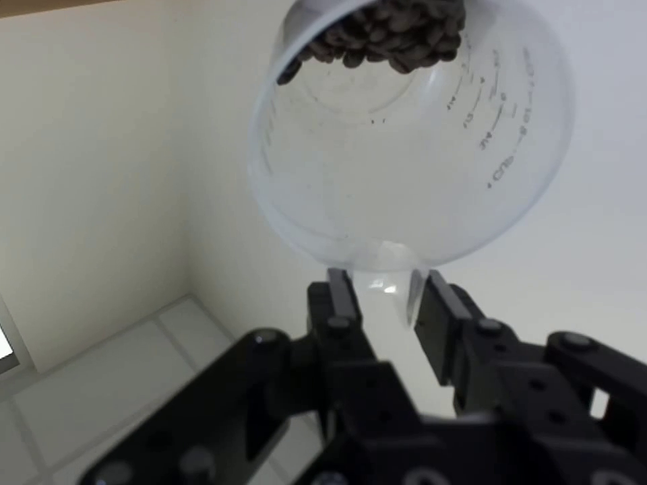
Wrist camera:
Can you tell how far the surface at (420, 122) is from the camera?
About 0.214 metres

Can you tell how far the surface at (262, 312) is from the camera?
About 1.170 metres

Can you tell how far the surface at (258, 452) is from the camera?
About 0.112 metres

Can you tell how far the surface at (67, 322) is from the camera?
About 1.249 metres

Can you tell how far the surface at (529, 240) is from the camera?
About 0.567 metres

